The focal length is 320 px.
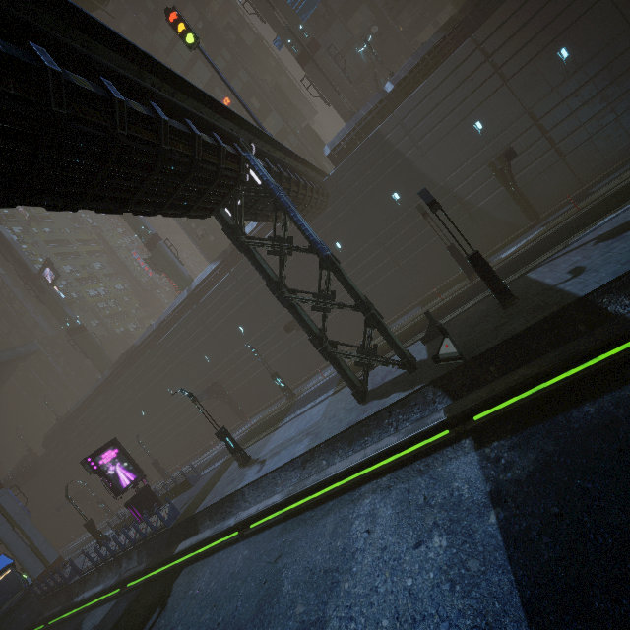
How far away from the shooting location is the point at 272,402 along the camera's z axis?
98.1 ft

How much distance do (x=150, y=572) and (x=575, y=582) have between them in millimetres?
18901

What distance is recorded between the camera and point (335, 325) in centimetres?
2747

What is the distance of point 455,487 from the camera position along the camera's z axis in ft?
25.8

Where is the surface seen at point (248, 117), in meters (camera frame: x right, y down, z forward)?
(-7.50, -22.28, 35.56)

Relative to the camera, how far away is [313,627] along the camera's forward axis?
283 inches

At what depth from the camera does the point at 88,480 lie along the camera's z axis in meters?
43.3

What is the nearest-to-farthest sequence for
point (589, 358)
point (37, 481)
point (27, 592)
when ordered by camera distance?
point (589, 358)
point (27, 592)
point (37, 481)

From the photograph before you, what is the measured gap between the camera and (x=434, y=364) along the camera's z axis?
12.2 metres

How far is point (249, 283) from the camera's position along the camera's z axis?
28578 millimetres

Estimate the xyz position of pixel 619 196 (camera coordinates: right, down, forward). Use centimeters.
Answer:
(1381, -538, 1428)

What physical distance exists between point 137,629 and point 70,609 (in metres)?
11.8

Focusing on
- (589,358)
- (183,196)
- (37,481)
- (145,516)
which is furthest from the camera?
(37,481)

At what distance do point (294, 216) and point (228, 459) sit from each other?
57.5 feet

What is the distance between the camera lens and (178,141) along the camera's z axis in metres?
8.73

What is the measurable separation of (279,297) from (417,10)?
34.6m

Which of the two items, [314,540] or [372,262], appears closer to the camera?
[314,540]

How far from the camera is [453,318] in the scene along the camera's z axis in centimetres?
1534

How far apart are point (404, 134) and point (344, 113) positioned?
7514 mm

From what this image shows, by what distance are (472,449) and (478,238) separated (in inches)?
725

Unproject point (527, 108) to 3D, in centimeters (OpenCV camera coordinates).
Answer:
(1354, -1317, 2011)

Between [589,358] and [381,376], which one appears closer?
[589,358]

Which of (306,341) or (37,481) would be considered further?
(37,481)
